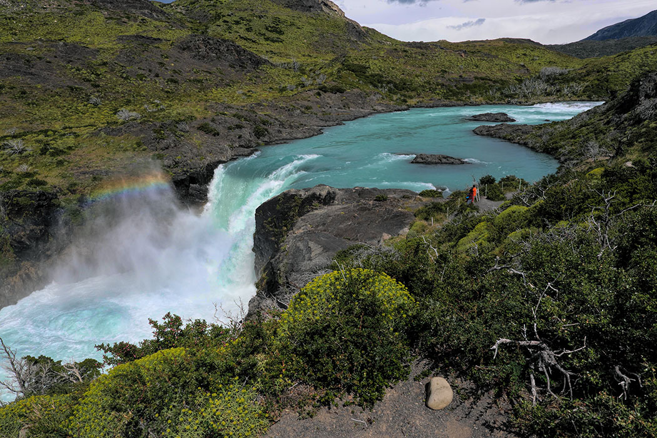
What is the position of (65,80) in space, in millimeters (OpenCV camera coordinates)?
(-48919, -25768, 56781)

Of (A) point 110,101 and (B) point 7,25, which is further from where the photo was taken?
(B) point 7,25

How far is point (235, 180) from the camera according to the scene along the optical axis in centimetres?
3525

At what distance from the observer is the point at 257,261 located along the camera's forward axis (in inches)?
961

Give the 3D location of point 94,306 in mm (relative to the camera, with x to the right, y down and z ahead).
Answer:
(-17947, 6703, 23453)

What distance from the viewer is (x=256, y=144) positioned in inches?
1927

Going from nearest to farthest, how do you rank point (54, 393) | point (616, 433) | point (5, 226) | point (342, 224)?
point (616, 433) → point (54, 393) → point (342, 224) → point (5, 226)

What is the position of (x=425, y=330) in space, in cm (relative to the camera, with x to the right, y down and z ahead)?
(264, 303, 830)

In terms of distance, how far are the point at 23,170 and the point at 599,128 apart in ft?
203

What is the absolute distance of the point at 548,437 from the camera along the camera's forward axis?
17.4 feet

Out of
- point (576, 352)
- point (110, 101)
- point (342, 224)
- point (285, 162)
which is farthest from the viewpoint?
point (110, 101)

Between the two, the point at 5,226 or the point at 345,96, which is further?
the point at 345,96

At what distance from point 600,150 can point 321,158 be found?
2913 centimetres

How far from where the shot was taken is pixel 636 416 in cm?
451

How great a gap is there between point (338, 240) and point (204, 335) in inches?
396

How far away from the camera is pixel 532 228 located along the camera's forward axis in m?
13.6

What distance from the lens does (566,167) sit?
93.8ft

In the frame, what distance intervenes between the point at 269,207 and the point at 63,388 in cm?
1630

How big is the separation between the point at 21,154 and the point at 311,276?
39.4 meters

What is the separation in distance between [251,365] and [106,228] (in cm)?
2861

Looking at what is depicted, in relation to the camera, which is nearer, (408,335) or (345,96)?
(408,335)

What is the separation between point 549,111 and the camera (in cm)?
6731

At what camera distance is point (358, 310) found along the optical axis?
27.0 feet
